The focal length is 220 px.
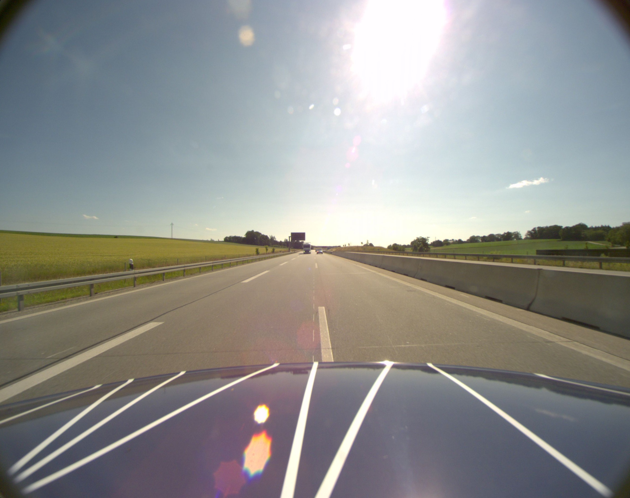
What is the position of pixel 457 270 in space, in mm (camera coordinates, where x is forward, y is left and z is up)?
(8157, -5201, -714)

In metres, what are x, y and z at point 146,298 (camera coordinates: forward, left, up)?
(8.28, 6.36, -1.75)

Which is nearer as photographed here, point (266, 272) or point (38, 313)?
point (38, 313)

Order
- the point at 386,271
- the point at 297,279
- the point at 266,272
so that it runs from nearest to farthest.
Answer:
the point at 297,279 → the point at 386,271 → the point at 266,272

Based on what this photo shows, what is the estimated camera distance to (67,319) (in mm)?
5793

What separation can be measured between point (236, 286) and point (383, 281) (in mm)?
6979

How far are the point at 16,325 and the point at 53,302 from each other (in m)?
3.52

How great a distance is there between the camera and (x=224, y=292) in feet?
29.3

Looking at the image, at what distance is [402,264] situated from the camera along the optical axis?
13189mm

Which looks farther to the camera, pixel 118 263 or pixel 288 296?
pixel 118 263

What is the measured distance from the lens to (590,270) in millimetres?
13481

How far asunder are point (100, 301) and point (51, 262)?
79.2ft

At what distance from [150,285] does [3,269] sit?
17948 mm

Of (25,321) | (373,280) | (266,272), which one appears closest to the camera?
(25,321)

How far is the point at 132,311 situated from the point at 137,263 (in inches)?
1231

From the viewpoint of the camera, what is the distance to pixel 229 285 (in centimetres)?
1073

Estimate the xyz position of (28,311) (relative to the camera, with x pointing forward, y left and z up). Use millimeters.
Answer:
(7251, 9435, -1951)

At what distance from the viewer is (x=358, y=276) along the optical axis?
1277 cm

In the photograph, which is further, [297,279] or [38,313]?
[297,279]

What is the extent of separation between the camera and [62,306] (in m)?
7.43

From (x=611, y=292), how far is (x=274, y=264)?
22.3 metres

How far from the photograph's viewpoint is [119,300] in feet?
26.2

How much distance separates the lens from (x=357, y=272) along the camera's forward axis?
48.0ft
